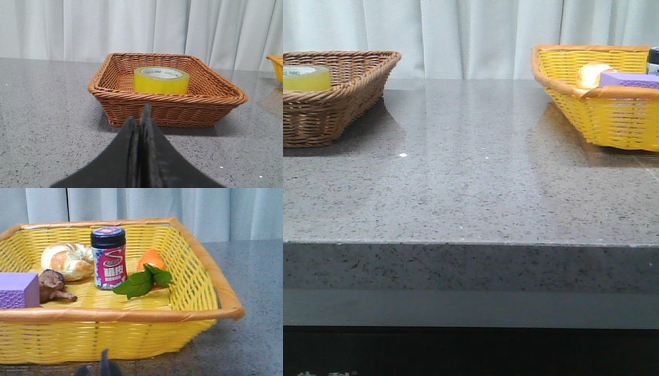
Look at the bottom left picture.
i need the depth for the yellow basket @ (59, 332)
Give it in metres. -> about 0.273 m
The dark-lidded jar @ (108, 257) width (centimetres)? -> about 4.3 cm
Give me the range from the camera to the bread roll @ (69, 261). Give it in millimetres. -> about 504 mm
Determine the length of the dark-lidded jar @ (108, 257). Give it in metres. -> about 0.086 m
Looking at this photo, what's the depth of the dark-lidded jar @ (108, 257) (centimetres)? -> about 46.7 cm
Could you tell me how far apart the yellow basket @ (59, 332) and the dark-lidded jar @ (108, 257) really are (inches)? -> about 8.5 in
